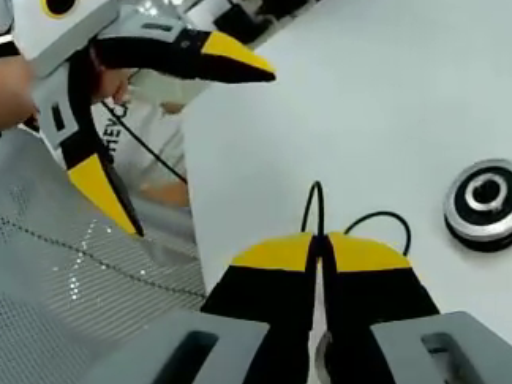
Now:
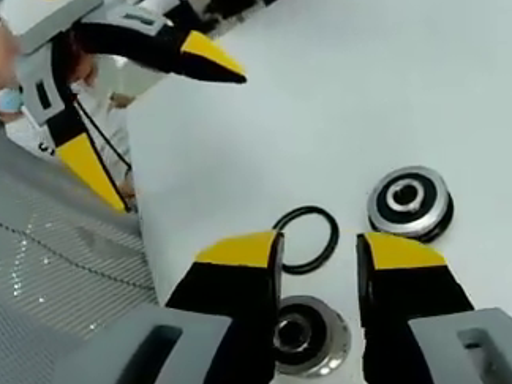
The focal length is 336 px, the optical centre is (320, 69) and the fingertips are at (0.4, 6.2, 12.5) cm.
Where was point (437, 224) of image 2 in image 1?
out of view
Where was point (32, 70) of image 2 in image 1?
[48, 92]
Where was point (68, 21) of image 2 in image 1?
[84, 38]
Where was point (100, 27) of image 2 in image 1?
[118, 41]
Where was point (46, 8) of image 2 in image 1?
[57, 29]
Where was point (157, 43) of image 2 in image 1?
[177, 49]
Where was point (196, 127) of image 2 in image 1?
[245, 132]
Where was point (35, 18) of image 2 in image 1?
[47, 39]
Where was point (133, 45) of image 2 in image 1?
[154, 54]
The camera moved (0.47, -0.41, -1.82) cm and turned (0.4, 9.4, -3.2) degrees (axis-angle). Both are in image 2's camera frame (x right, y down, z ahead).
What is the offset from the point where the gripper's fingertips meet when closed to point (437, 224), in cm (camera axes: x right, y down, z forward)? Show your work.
In image 1: out of view, so can't triangulate
Estimated depth ≈ 14.1 cm
Right of the camera ≈ 5.6 cm
Down from the camera ≈ 7.4 cm
From the fingertips = (right, down, depth) − fingertips = (5.6, 7.4, 14.1) − (0.4, 6.2, 12.5) = (5.2, 1.2, 1.6) cm
Between the fingers? no
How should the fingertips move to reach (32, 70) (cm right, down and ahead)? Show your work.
In image 1: (48, 92)
Lens distortion: too large to triangulate
Estimated depth ≈ 15.3 cm
Right of the camera ≈ -18.0 cm
Down from the camera ≈ 0.0 cm
From the fingertips = (right, down, depth) − fingertips = (-18.0, 0.0, 15.3) − (0.4, 6.2, 12.5) = (-18.4, -6.2, 2.8) cm
Between the fingers? no
